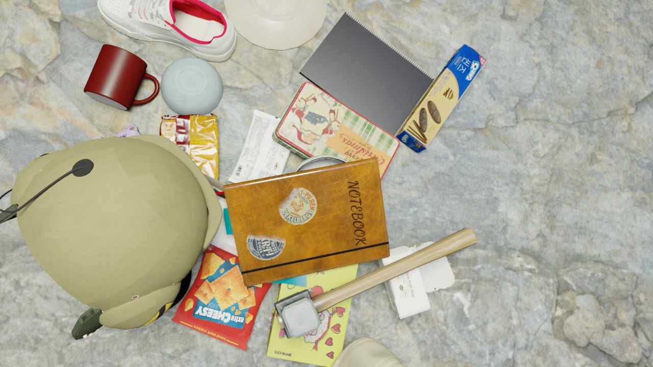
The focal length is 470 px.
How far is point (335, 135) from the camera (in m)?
0.79
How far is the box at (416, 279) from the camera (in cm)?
79.1
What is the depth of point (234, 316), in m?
0.76
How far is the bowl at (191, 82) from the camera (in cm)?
79.9
